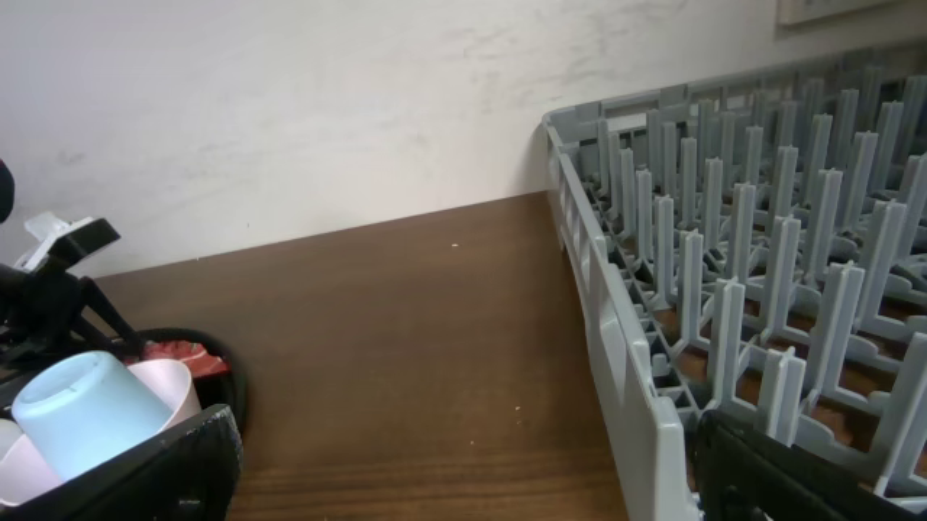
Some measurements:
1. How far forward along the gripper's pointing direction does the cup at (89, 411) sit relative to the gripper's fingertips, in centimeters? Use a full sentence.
The forward offset of the cup at (89, 411) from the gripper's fingertips along the tool axis is 15.3 cm.
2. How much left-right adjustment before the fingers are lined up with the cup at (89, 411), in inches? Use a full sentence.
I need to move sideways to line up with the cup at (89, 411), and the move is 9.2 in left.
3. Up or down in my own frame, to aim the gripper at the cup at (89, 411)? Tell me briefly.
Move the gripper down.
